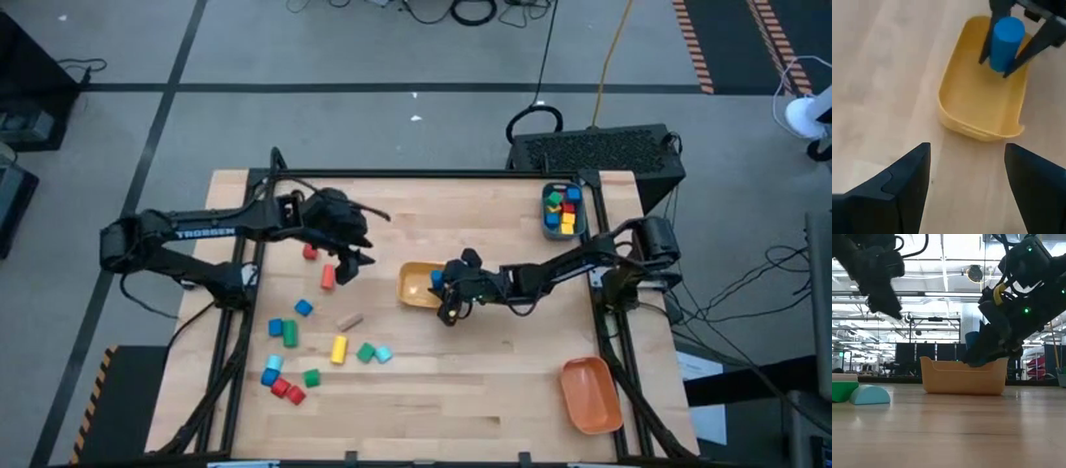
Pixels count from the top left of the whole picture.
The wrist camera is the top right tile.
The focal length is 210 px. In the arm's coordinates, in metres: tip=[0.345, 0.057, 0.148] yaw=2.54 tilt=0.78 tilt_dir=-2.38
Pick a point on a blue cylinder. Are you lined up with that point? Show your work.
Blue cylinder: pixel (1005, 43)
Where the gripper would land, going straight down: (931, 187)
Error right in the image ≈ 0.057 m
Error up in the image ≈ 0.129 m
Image right, in the arm's axes = (cos(yaw), sin(yaw)) = (cos(2.54), sin(2.54)) = (-0.824, 0.566)
Image up, in the arm's axes = (-sin(yaw), cos(yaw)) = (-0.566, -0.824)
Move = error right × image right + error up × image up = 0.057 × (-0.824, 0.566) + 0.129 × (-0.566, -0.824) = (-0.120, -0.074) m
Target = tip + move = (0.345, 0.057) + (-0.120, -0.074) = (0.225, -0.017) m
Length of the move = √((-0.120)² + (-0.074)²) = 0.141 m
Lined up (within 0.02 m)? 0.141 ≥ 0.02, so no
